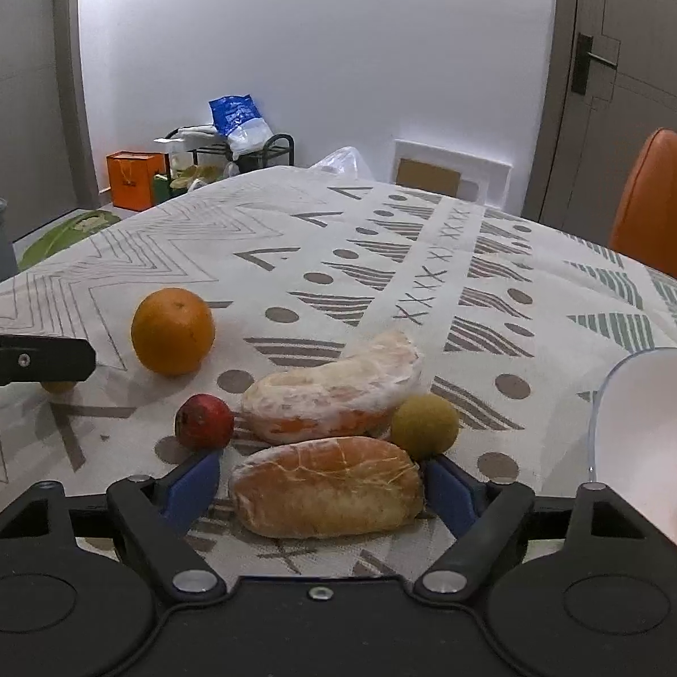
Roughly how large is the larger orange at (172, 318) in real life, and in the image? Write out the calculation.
Real size ≈ 4.2 cm
Edge pixels: (172, 287), (172, 375)
Size in pixels = 375 - 287 = 88 px
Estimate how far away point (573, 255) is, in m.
0.32
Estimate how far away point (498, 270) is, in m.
0.28
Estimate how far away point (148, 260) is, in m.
0.28
